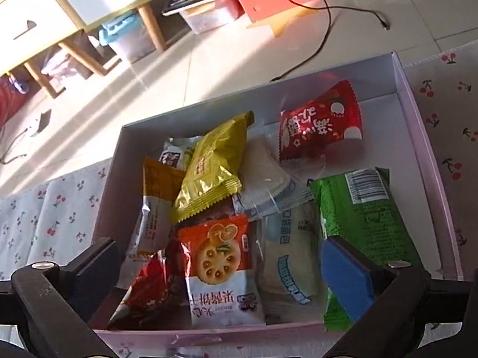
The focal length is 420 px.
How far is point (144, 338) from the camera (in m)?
0.247
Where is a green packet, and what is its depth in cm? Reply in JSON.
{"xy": [355, 203], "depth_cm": 22.6}
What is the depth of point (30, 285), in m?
0.082
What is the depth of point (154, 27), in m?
1.142
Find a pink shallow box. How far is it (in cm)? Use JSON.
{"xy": [396, 142], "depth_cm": 29.9}
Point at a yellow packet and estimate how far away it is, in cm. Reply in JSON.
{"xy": [212, 170], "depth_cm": 28.4}
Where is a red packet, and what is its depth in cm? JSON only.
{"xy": [331, 117], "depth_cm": 30.3}
